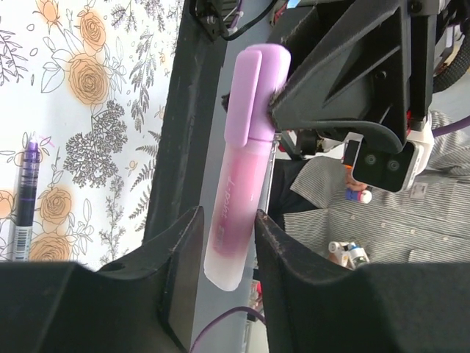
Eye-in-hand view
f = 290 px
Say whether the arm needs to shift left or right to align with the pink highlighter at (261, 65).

right

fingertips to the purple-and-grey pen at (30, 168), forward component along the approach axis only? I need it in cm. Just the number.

4.8

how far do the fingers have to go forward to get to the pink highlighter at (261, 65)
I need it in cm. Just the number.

3.1

